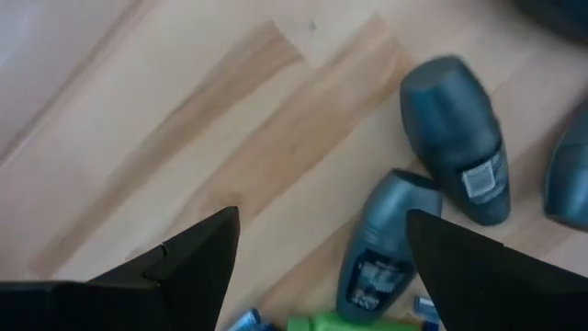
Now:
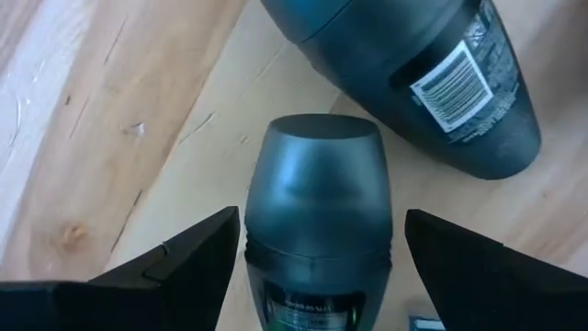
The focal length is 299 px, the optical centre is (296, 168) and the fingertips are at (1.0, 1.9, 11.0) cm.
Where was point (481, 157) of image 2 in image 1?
[481, 213]
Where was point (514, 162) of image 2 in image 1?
[495, 218]
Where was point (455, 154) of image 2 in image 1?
[469, 208]
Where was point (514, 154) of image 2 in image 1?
[496, 214]
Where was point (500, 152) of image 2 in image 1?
[489, 212]
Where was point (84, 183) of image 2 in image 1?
[253, 172]
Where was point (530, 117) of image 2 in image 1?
[507, 199]
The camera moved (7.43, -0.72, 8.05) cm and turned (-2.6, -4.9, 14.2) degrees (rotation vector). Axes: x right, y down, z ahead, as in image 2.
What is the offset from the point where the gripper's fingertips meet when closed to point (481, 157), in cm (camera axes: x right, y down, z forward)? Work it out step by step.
In image 1: (481, 213)
Lens distortion: small
Corrected for the turn = (481, 213) rotated by (2.6, 4.9, -14.2) degrees = (522, 149)
Shift in x = 522 - 481 = 41 px
Pixels from centre = 522 - 296 = 226 px
Depth = (focal length · move right - pixels from centre · move ahead) / shift = (299 · 7.43 - 226 · 8.05) / 41 = (2221.57 - 1819.3) / 41 = 402.27 / 41 = 9.8 cm
Right of the camera = (x - centre x) · depth / focal length = (481 - 296) · 9.8 / 299 = 6.1 cm
Down from the camera = (y - centre y) · depth / focal length = (157 - 168) · 9.8 / 299 = -0.4 cm
From the fingertips = (right, down, depth) - fingertips = (6.1, -0.4, 9.8) - (1.0, 1.9, 11.0) = (5.1, -2.3, -1.2) cm
If I closed now, would that point be between the fingertips? no
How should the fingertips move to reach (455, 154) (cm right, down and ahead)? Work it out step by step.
In image 1: (469, 208)
Lens distortion: small
Corrected for the turn = (469, 208) rotated by (2.6, 4.9, -14.2) degrees = (508, 147)
Shift in x = 508 - 455 = 53 px
Pixels from centre = 508 - 296 = 212 px
Depth = (focal length · move right - pixels from centre · move ahead) / shift = (299 · 7.43 - 212 · 8.05) / 53 = (2221.57 - 1706.6) / 53 = 514.97 / 53 = 9.7 cm
Right of the camera = (x - centre x) · depth / focal length = (455 - 296) · 9.7 / 299 = 5.2 cm
Down from the camera = (y - centre y) · depth / focal length = (154 - 168) · 9.7 / 299 = -0.5 cm
From the fingertips = (right, down, depth) - fingertips = (5.2, -0.5, 9.7) - (1.0, 1.9, 11.0) = (4.2, -2.4, -1.3) cm
If I closed now, would that point be between the fingertips? no
